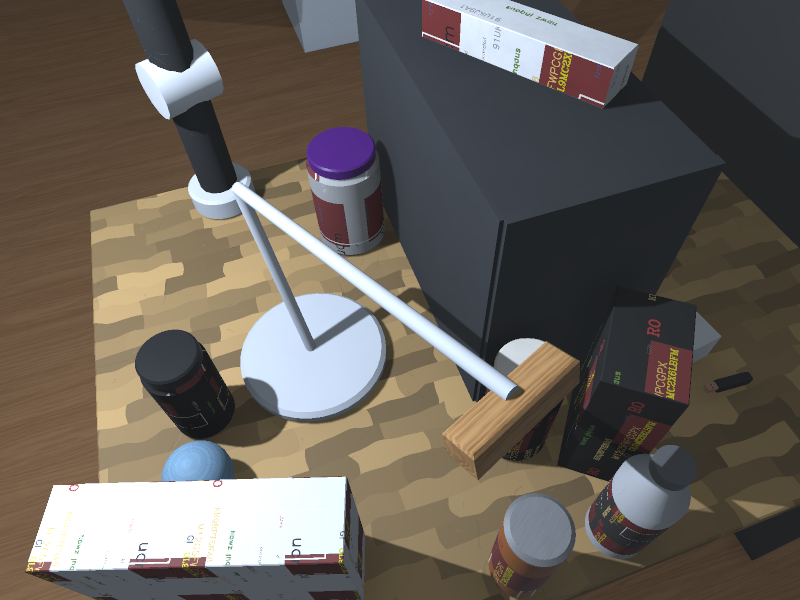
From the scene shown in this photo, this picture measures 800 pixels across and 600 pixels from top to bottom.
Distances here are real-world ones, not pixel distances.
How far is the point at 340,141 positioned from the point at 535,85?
258 millimetres

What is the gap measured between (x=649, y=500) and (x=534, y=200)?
0.242 m

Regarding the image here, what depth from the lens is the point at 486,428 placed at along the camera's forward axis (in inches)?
12.63

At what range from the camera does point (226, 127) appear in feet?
6.351

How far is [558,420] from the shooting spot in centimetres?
62.2

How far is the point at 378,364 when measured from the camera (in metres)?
0.649

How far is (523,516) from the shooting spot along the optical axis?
43.5 cm

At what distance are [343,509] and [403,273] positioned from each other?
38.5cm

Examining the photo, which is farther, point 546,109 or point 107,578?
point 546,109

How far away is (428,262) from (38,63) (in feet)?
7.417

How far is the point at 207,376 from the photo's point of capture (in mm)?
558

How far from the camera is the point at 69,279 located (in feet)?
5.147

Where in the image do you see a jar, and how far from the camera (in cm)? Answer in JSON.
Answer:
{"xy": [346, 189], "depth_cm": 67.0}

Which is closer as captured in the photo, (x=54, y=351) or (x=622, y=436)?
(x=622, y=436)

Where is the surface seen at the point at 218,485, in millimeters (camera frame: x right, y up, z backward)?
(-133, -136, -426)

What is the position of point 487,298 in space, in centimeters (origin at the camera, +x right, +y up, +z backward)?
(7.3, 0.1, -48.6)

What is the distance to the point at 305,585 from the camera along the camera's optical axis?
1.477 ft

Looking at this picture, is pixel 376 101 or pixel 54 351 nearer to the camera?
pixel 376 101
